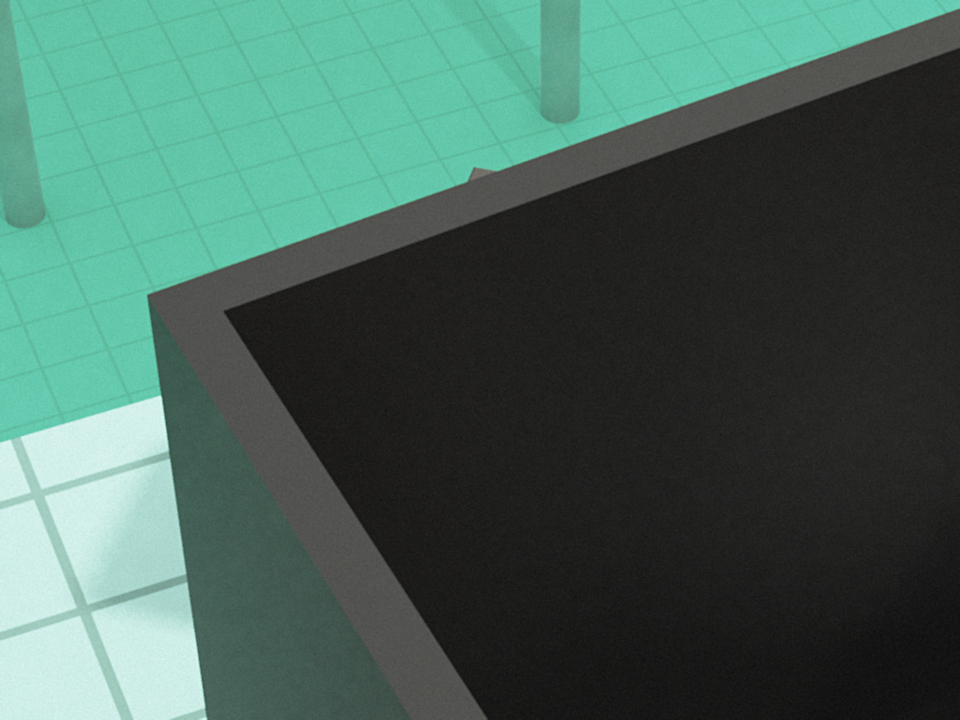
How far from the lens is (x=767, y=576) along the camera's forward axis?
63.7cm

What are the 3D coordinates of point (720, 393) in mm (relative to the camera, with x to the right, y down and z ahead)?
(50, 7, 584)

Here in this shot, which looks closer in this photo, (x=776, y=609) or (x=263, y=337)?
(x=263, y=337)

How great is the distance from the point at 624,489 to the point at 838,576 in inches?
3.28

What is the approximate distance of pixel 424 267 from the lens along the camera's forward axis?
1.697ft

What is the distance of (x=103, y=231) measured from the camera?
1.90m

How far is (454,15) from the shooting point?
2.06 metres

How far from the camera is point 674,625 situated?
0.63m

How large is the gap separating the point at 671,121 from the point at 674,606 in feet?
0.45

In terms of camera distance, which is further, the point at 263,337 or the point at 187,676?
the point at 187,676

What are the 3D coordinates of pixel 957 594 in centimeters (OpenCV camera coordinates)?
(11.6, 5.7, 68.0)

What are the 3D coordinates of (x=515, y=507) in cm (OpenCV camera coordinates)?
(0.7, 3.0, 57.7)

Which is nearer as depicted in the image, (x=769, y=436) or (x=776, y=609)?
(x=769, y=436)

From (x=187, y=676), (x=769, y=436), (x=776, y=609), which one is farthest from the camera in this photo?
(x=187, y=676)

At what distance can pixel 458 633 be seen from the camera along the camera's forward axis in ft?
1.95

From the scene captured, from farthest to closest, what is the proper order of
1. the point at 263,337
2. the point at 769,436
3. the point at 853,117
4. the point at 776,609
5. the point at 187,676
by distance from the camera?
the point at 187,676 > the point at 776,609 > the point at 769,436 > the point at 853,117 > the point at 263,337

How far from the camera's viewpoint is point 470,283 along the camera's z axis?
526mm

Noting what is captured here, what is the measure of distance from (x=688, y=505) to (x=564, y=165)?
0.11m

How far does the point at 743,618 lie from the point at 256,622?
0.541 ft

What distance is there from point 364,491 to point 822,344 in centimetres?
10.6

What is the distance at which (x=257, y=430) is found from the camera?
1.572 ft

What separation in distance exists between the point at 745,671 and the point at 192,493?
0.18 m

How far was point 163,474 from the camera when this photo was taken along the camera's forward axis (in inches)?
30.40
